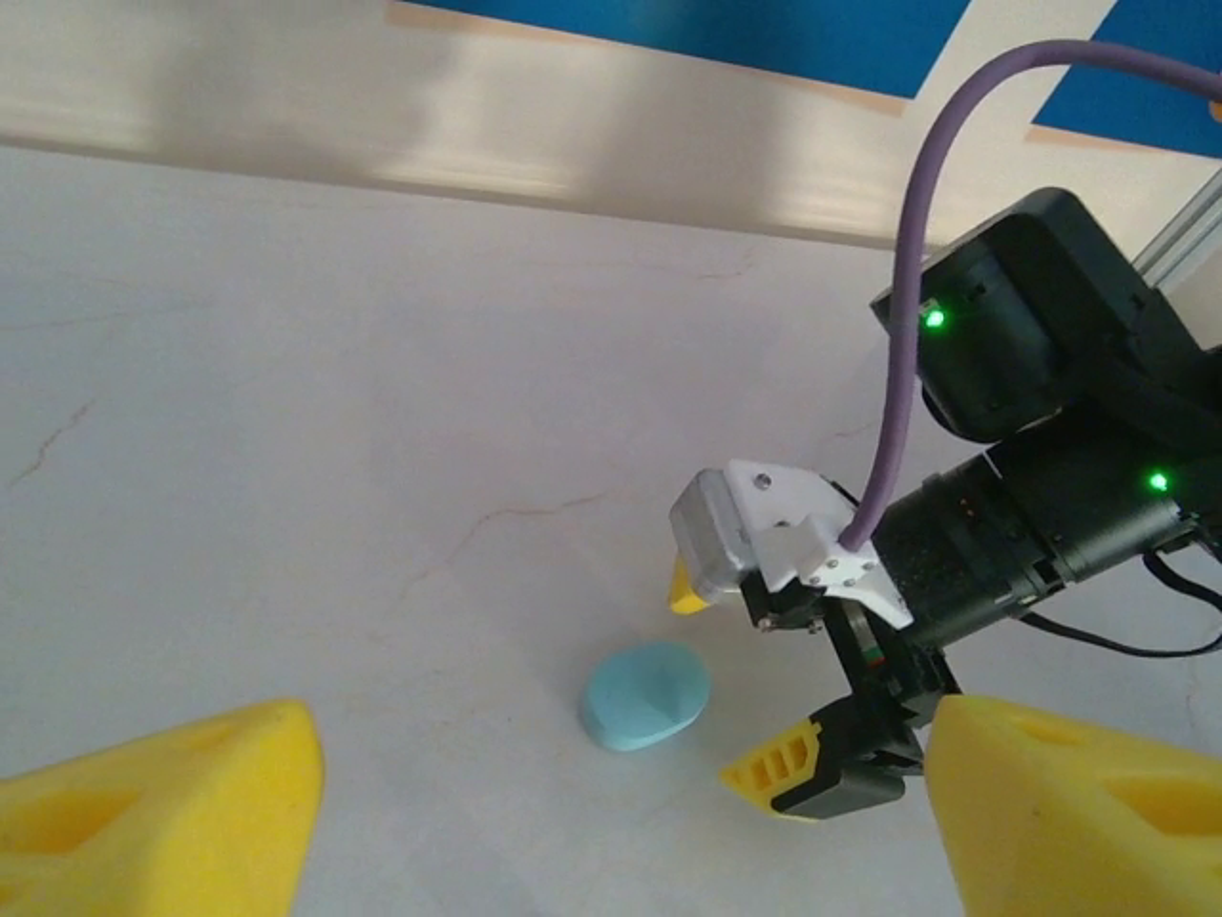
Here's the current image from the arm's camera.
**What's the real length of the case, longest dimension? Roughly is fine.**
Looks like 6 centimeters.

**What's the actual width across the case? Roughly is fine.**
Looks like 4 centimeters.

